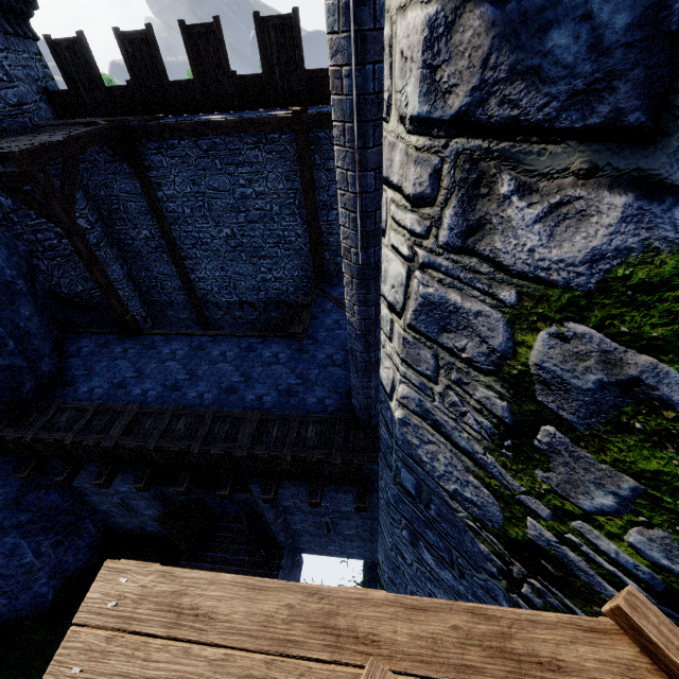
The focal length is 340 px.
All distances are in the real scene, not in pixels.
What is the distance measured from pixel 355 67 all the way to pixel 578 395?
3.55 m

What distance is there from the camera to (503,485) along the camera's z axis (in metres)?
2.86

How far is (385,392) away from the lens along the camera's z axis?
404 centimetres

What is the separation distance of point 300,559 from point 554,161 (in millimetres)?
12100

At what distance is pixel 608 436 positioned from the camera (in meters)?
1.92

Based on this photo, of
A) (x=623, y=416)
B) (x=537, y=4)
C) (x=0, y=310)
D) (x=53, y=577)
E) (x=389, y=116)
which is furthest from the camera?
(x=53, y=577)

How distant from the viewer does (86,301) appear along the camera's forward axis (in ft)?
38.4

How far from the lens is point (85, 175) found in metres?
10.8

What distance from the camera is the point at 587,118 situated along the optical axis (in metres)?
1.37

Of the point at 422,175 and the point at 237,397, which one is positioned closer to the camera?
the point at 422,175

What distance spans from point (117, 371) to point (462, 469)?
367 inches

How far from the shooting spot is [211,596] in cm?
185

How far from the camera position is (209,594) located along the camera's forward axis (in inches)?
73.0

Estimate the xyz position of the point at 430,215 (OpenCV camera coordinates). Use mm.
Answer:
(589, -803, 2205)

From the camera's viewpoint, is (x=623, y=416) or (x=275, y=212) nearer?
(x=623, y=416)

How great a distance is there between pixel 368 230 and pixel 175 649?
422cm

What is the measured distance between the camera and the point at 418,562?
5484 millimetres

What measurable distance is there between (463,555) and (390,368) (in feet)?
8.23

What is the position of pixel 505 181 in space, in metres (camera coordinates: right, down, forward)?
(0.85, -0.81, 1.74)

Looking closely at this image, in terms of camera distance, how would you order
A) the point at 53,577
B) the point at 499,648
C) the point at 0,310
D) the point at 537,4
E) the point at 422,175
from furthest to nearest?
the point at 53,577 → the point at 0,310 → the point at 422,175 → the point at 499,648 → the point at 537,4

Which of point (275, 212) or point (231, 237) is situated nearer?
point (275, 212)

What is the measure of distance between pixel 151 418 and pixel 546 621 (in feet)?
27.0

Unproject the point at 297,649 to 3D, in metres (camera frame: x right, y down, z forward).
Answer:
(-0.20, 1.52, 1.66)
